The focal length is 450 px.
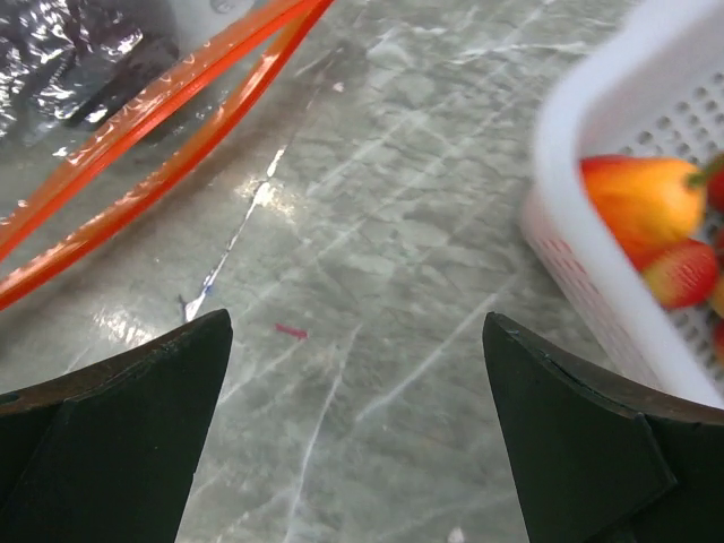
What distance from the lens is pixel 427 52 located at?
0.798ft

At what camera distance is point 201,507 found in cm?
21.4

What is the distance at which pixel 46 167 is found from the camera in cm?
21.4

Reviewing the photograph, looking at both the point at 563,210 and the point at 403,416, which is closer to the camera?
the point at 563,210

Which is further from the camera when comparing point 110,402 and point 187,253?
point 187,253

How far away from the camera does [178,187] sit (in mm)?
221

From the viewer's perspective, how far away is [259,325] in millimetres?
223

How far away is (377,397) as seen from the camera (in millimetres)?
228

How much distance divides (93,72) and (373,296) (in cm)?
17.9

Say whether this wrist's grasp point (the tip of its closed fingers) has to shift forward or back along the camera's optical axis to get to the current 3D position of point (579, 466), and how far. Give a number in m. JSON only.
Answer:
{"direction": "back", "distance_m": 0.068}

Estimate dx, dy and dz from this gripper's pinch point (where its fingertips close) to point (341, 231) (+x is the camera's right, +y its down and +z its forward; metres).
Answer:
(-0.010, -0.038, 0.082)

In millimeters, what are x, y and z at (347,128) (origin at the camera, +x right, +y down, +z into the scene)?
(-12, -74, 235)

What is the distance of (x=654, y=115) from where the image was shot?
25.0cm

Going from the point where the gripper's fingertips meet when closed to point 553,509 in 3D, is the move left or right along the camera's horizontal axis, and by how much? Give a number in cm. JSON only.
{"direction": "right", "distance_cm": 4.4}

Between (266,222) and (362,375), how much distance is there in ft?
0.302

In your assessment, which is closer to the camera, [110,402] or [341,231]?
[110,402]

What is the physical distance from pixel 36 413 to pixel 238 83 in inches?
7.92

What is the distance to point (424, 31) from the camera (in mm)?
244

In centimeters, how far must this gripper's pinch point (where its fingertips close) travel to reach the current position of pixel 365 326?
8.1

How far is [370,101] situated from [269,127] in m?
0.055

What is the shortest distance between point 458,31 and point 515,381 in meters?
0.208

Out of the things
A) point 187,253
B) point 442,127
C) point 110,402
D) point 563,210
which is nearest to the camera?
point 110,402

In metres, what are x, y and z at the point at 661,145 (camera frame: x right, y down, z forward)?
(0.168, -0.072, 0.254)

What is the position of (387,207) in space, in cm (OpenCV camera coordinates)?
(0.9, -3.3, 23.5)

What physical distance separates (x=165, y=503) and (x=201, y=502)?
0.420 feet

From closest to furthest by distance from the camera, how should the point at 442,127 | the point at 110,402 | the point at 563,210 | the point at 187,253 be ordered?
1. the point at 110,402
2. the point at 563,210
3. the point at 187,253
4. the point at 442,127

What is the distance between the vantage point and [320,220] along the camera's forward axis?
0.754 feet
